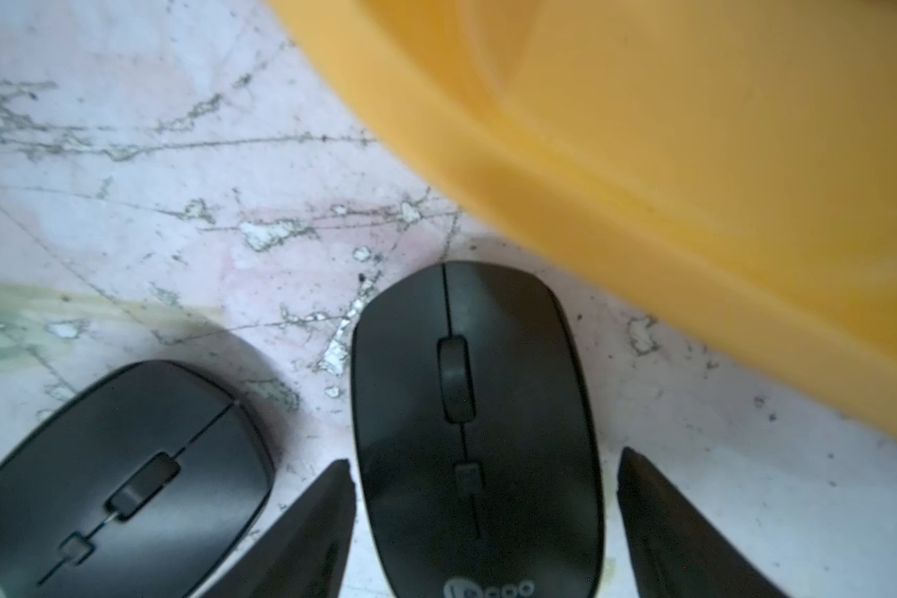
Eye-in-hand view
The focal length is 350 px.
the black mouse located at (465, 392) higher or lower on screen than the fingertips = Higher.
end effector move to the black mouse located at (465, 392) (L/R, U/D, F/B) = Left 5 millimeters, then up 28 millimeters, then forward 2 millimeters.
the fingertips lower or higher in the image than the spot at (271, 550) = Higher.
